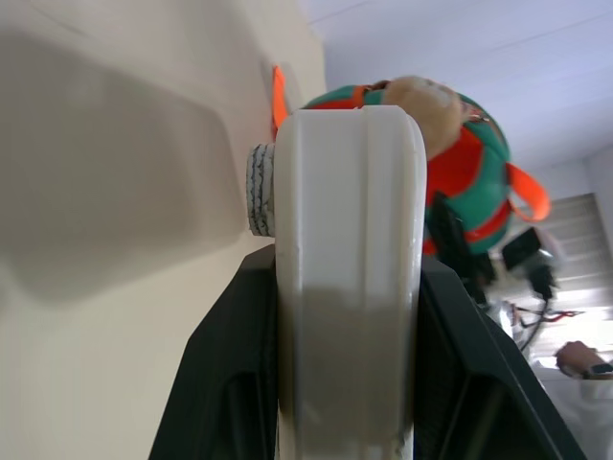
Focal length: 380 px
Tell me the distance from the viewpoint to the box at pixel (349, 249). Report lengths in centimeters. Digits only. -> 6.9
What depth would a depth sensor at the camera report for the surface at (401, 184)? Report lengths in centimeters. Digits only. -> 6.9
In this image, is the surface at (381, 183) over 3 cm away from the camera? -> yep
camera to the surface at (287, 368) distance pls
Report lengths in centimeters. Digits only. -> 7.0
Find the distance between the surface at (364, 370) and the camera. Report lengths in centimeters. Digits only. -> 6.9
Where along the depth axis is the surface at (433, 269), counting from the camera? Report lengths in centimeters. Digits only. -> 7.6
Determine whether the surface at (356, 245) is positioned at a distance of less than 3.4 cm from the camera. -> nope
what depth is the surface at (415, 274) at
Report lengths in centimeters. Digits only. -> 6.8
